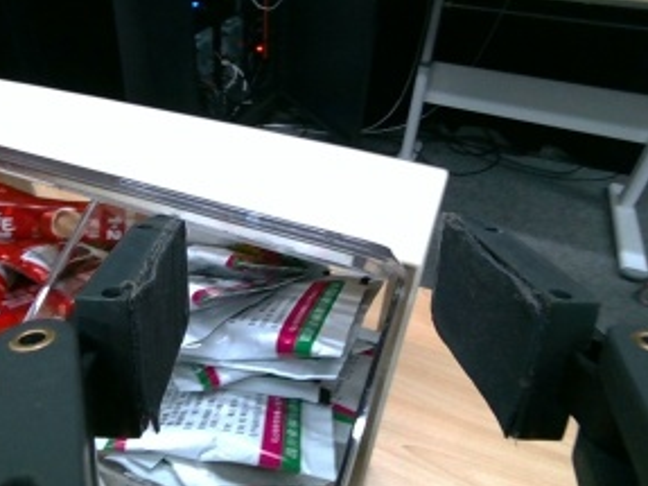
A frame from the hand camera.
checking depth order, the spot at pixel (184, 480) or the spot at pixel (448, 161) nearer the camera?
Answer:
spot at pixel (184, 480)
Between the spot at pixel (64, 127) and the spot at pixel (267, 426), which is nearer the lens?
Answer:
spot at pixel (267, 426)
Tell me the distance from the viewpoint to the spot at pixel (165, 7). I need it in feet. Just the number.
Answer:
5
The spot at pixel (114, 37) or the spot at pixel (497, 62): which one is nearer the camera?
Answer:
spot at pixel (114, 37)
